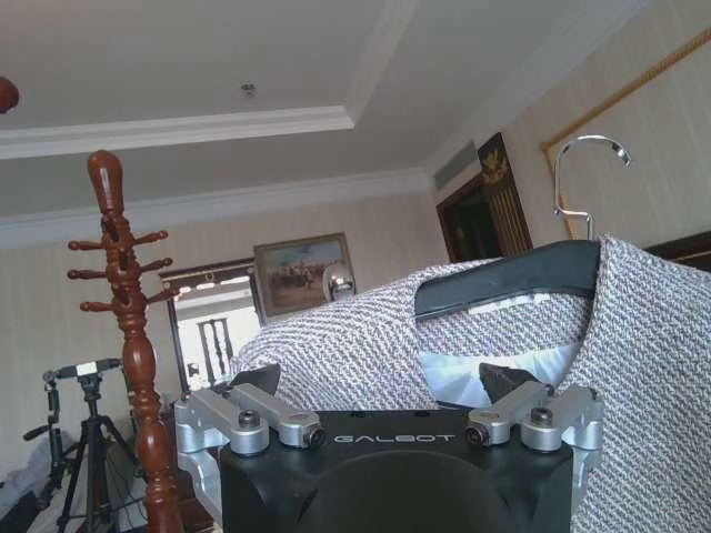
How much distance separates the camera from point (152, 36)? about 1.99 metres
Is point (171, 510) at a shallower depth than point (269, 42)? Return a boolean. true
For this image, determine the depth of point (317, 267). about 3.83 metres
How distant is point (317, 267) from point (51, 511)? about 2.41 metres
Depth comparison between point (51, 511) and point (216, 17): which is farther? point (51, 511)
